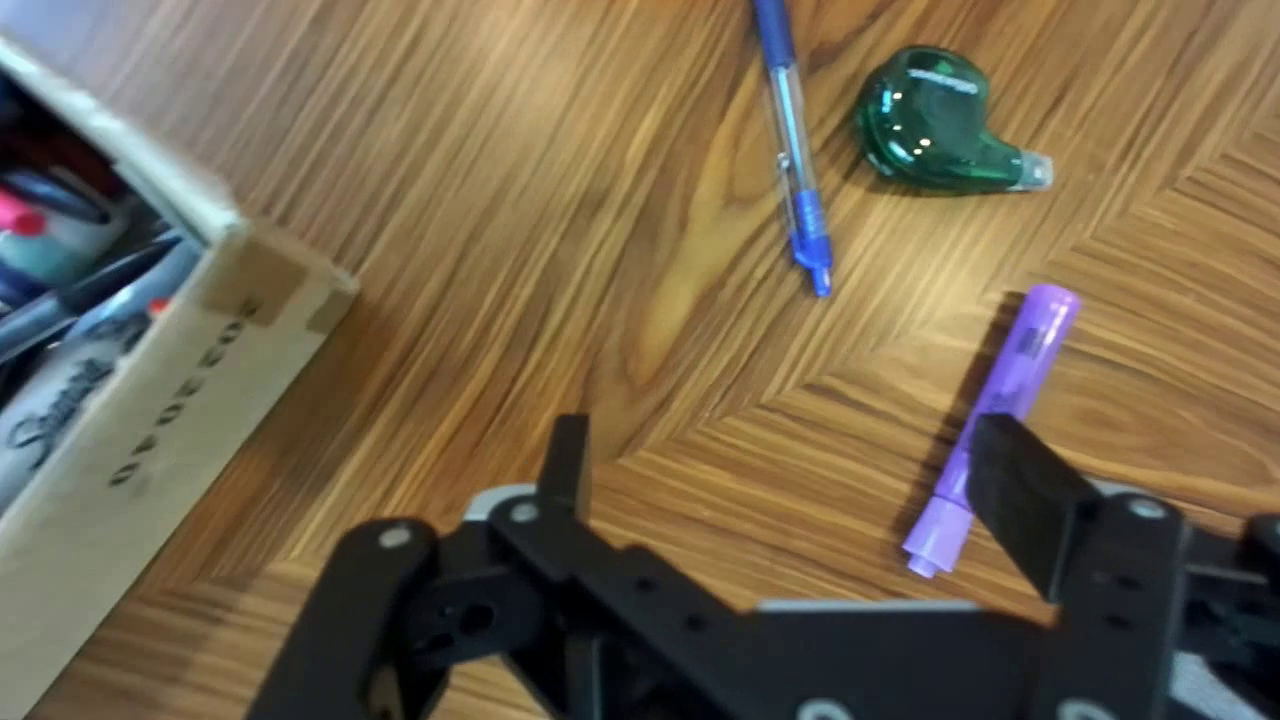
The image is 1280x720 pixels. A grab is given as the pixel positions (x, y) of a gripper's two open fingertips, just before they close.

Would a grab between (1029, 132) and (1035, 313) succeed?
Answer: No

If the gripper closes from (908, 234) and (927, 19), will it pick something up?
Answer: Yes

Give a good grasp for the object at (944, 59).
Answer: [[952, 222], [954, 38]]

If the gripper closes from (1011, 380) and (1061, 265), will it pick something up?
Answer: No

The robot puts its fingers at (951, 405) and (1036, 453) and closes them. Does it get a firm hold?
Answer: No

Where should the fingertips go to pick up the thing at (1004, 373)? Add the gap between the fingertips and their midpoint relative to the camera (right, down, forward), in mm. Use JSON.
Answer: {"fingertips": [[982, 324], [1068, 367]], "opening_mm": 41, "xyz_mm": [151, -8, 290]}

